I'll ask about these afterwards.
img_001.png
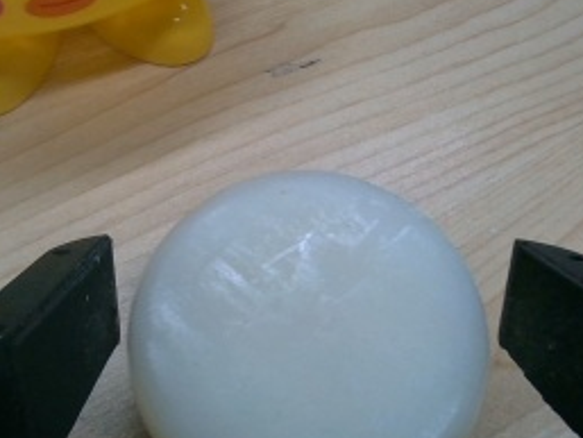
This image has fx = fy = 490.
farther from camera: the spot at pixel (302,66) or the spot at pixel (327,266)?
The spot at pixel (302,66)

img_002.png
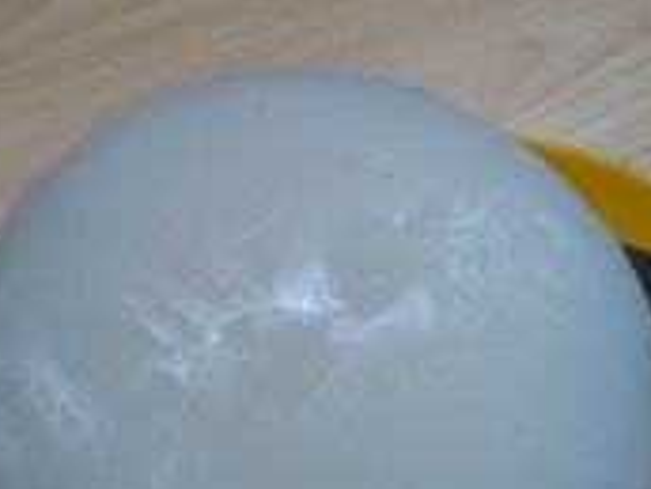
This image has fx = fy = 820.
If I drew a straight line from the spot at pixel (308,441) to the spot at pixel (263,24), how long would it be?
5.9 inches

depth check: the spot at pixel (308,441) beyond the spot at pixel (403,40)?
No

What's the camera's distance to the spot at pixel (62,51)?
7.4 inches

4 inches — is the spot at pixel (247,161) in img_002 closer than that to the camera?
Yes

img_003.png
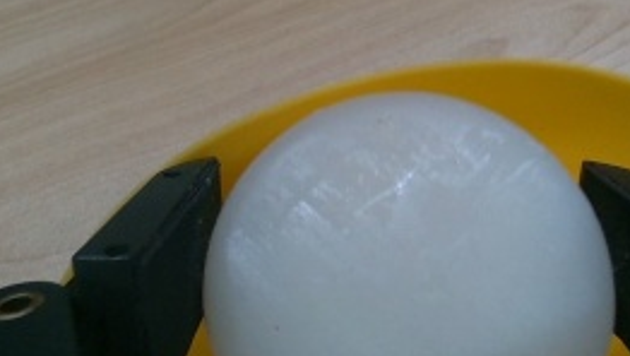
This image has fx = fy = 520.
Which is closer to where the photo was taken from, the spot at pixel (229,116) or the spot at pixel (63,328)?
The spot at pixel (63,328)

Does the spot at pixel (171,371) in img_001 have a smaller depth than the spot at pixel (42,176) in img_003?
Yes

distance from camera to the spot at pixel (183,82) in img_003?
6.6 inches

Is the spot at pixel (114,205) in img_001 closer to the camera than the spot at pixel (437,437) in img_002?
No

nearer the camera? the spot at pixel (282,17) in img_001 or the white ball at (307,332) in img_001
The white ball at (307,332) in img_001

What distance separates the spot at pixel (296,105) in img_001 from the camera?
6.2 inches

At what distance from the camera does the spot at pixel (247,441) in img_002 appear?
2.6 inches

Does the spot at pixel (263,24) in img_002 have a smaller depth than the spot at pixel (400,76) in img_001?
No

